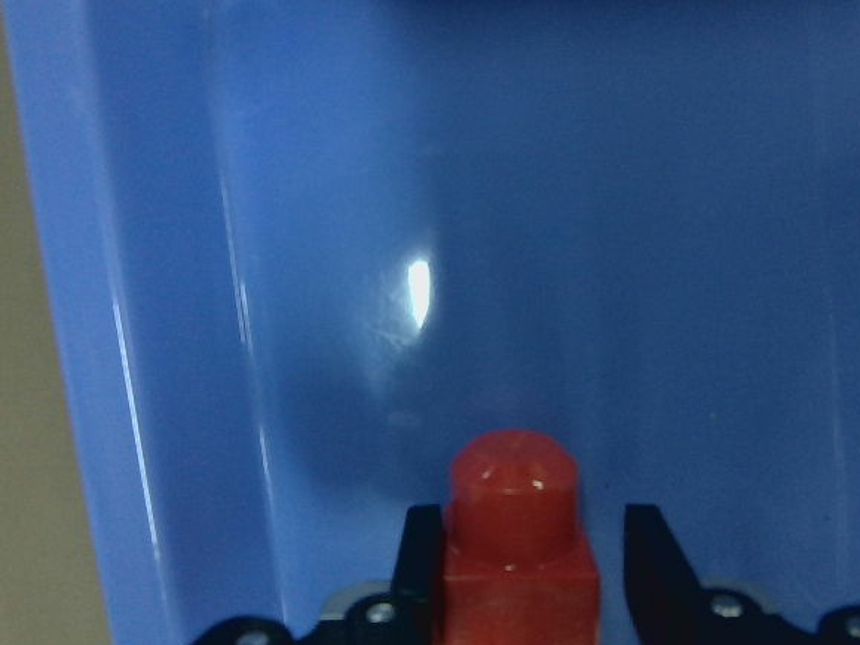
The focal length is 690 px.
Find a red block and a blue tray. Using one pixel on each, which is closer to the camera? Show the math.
Red block: pixel (523, 586), depth ≈ 12.7 cm
Blue tray: pixel (383, 202), depth ≈ 15.0 cm
Depths: 12.7 < 15.0
Closer to the camera: red block
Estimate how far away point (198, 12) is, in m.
0.138
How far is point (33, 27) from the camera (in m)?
0.114
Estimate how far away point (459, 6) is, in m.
0.142
